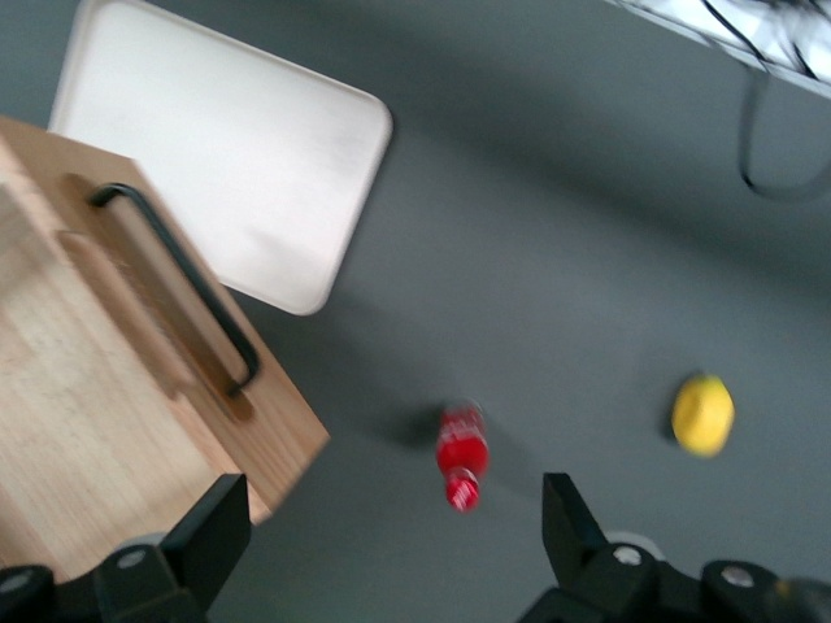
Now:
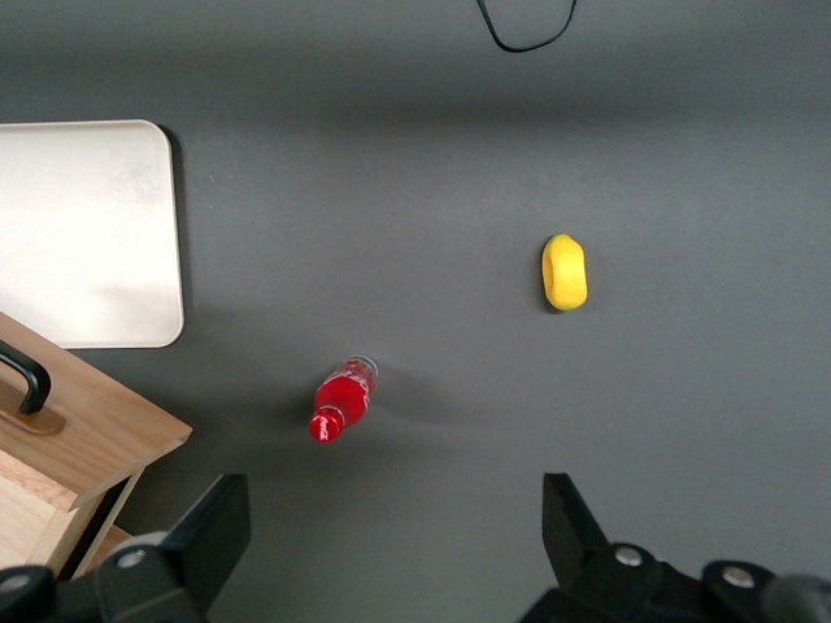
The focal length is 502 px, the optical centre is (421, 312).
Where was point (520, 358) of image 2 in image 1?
[617, 468]
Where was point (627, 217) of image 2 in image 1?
[781, 386]
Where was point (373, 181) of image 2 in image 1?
[562, 249]
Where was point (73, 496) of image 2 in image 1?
[262, 509]
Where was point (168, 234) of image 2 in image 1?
[345, 211]
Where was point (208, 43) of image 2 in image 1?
[468, 48]
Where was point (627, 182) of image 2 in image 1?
[797, 355]
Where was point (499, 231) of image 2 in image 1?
[656, 347]
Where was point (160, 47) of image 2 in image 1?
[420, 31]
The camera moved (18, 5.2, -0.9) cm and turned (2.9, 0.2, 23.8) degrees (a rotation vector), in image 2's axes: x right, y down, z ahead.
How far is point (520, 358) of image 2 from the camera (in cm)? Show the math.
Same point in image 1: (617, 468)
Lens distortion: small
Corrected for the turn = (617, 468) rotated by (-2.9, -0.2, -23.8) degrees = (669, 402)
Parallax in x = 669 − 520 = 149 px
Pixels from centre = 669 − 421 = 248 px
Depth = (focal length × move right − pixels from centre × move ahead) / parallax = (502 × 18 − 248 × (-0.9)) / 149 = (9036 − (-223.2)) / 149 = 9259.2 / 149 = 62.1 cm
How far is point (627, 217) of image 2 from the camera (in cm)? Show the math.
Same point in image 1: (781, 386)
Lens distortion: small
Corrected for the turn = (781, 386) rotated by (-2.9, -0.2, -23.8) degrees = (783, 260)
Parallax in x = 783 − 627 = 156 px
Pixels from centre = 783 − 421 = 362 px
Depth = (focal length × move right − pixels from centre × move ahead) / parallax = (502 × 18 − 362 × (-0.9)) / 156 = (9036 − (-325.8)) / 156 = 9361.8 / 156 = 60.0 cm
